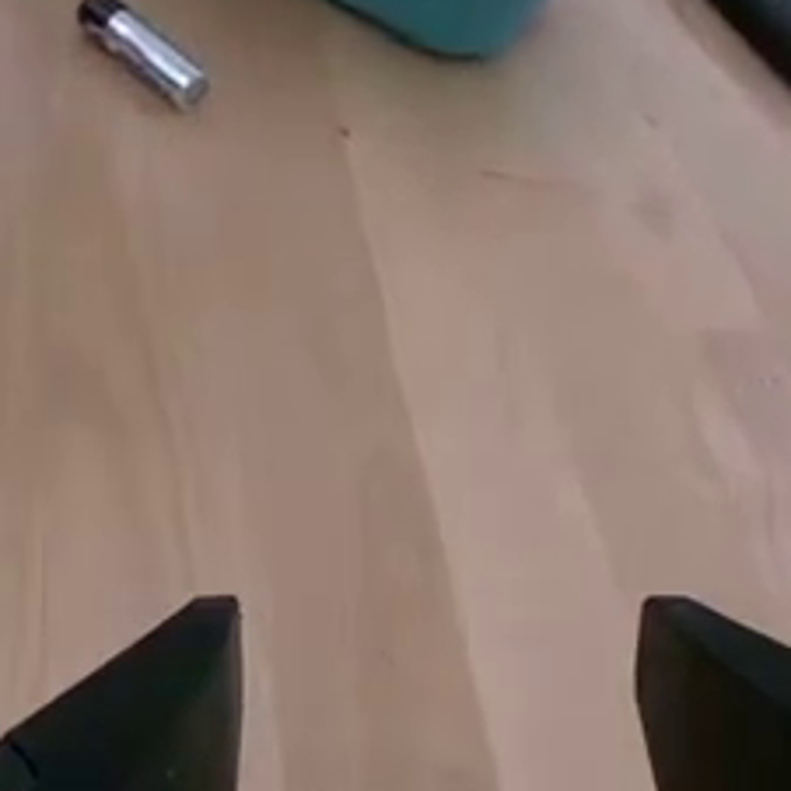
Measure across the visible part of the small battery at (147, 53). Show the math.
Actual size: about 4.9 cm
Edge pixels: (82, 1), (200, 95)
Size in pixels = sqrt((200 - 82)^2 + (95 - 1)^2) = 151 px
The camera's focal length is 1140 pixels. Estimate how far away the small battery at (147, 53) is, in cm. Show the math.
Distance from the camera = focal length * actual size / size in pixels = 1140 * 4.9 / 151 = 37.0 cm
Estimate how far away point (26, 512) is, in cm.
24.7
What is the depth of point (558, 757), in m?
0.25
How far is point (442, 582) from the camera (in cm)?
26.9
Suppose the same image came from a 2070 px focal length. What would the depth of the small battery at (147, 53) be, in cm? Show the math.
Distance from the camera = focal length * actual size / size in pixels = 2070 * 4.9 / 151 = 67.2 cm
